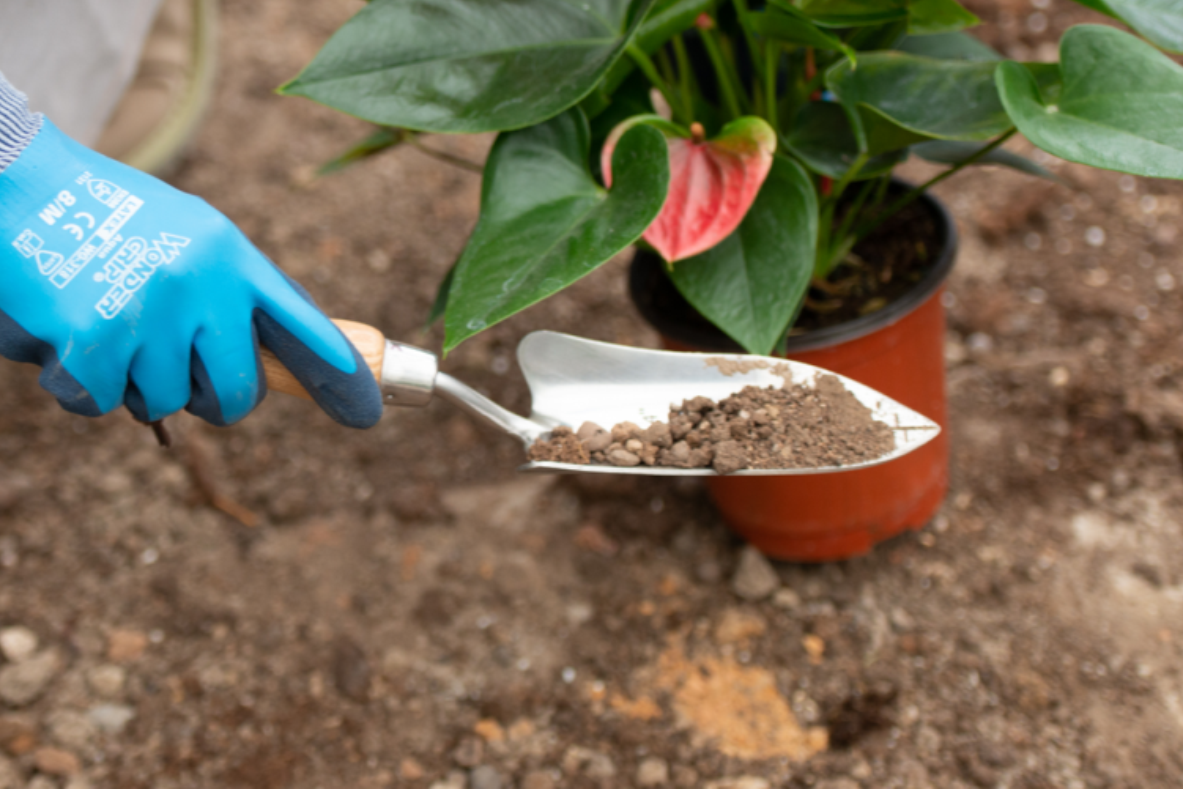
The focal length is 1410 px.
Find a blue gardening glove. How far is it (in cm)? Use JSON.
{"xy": [76, 241], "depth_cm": 40.9}
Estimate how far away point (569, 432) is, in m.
0.441
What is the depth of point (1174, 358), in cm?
56.4
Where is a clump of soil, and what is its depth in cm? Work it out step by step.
Location: (734, 433)
Opposite edges: (528, 449), (889, 427)
Apparent span = sqrt((889 - 528)^2 + (449 - 427)^2) = 362 px
True span: about 10.8 cm
Distance = focal length * true span / apparent span = 1410 * 10.8 / 362 = 42.1 cm
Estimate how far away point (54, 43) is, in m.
0.574
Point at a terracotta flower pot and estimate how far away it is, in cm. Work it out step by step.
Location: (857, 356)
Opposite edges: (845, 558), (922, 199)
Apparent span = sqrt((922 - 845)^2 + (558 - 199)^2) = 367 px
True span: about 12.8 cm
Distance = focal length * true span / apparent span = 1410 * 12.8 / 367 = 49.2 cm
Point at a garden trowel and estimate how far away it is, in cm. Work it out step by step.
Location: (604, 389)
Opposite edges: (262, 361), (936, 429)
Apparent span = sqrt((936 - 262)^2 + (429 - 361)^2) = 677 px
True span: about 21.3 cm
Distance = focal length * true span / apparent span = 1410 * 21.3 / 677 = 44.4 cm
